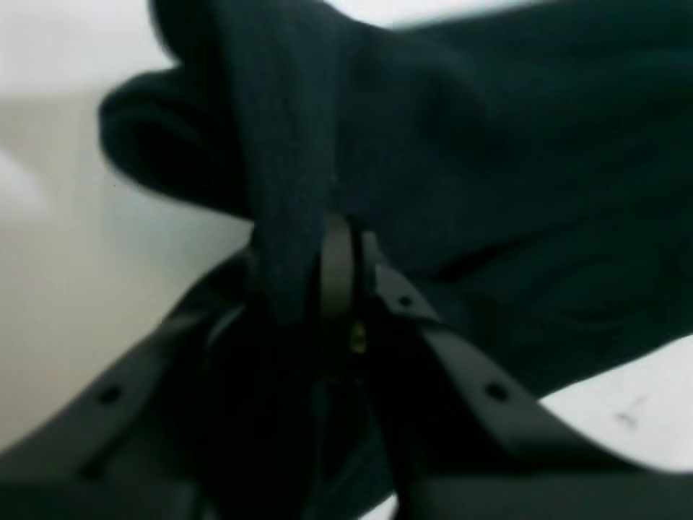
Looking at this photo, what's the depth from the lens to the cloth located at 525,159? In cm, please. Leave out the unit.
15.5
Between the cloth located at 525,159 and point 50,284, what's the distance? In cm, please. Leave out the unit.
18.6
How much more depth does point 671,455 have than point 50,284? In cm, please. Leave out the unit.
8.4
